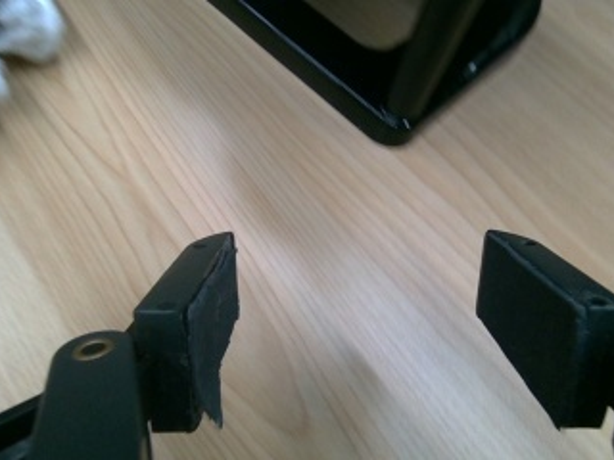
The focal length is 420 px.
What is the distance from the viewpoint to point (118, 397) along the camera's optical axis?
0.055m

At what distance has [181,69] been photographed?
0.178 metres

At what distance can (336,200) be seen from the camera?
0.160 meters

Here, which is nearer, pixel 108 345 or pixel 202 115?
pixel 108 345

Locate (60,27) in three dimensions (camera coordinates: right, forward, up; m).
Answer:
(-0.094, 0.161, 0.077)

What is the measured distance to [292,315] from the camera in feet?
0.445

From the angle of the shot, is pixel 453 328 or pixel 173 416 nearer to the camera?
pixel 173 416

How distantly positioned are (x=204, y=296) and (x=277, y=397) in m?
0.064

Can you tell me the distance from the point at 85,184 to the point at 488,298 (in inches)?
5.17

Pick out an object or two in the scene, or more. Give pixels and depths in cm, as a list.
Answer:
- black stand [386, 87]: 17.8 cm

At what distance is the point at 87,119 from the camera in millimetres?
158

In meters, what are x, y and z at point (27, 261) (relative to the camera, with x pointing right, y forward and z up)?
(-0.085, 0.129, -0.010)

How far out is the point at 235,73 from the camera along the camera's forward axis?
182mm

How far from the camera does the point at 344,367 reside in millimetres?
131

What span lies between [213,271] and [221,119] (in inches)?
4.13

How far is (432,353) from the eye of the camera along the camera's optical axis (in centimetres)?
13.8

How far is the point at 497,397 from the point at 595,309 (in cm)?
8.6

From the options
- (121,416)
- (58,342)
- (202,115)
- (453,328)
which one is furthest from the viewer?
(202,115)
